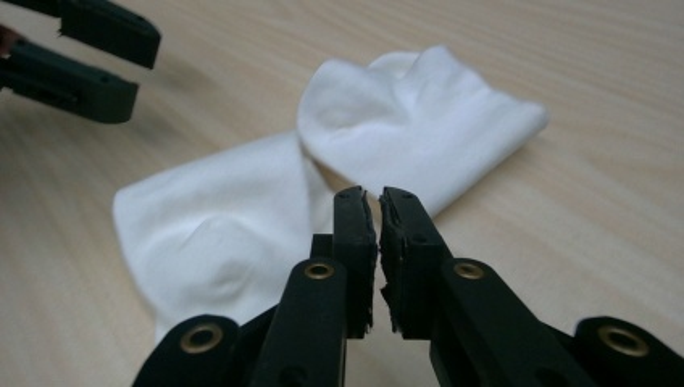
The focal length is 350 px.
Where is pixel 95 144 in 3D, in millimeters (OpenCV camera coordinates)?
(-140, -28, 198)

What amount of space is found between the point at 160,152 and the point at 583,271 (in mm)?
209

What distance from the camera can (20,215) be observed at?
0.580 feet

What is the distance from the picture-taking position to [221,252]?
13.6cm

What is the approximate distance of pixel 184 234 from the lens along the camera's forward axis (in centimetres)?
14.5

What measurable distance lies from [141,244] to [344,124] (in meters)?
0.103

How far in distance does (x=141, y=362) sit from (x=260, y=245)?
0.065 m

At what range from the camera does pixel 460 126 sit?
0.158 meters

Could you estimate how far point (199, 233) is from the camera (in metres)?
0.142

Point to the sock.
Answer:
(323, 200)

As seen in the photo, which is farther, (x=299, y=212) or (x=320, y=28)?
(x=320, y=28)

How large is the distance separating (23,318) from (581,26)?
33.1 cm

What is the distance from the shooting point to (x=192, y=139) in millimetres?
194

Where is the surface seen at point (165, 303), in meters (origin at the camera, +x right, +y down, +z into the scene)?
(-0.068, 0.043, 0.134)

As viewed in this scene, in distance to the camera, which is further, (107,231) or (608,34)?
(608,34)

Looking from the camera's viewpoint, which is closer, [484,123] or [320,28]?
[484,123]

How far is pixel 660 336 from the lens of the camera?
0.125m

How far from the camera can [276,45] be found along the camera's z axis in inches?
9.06
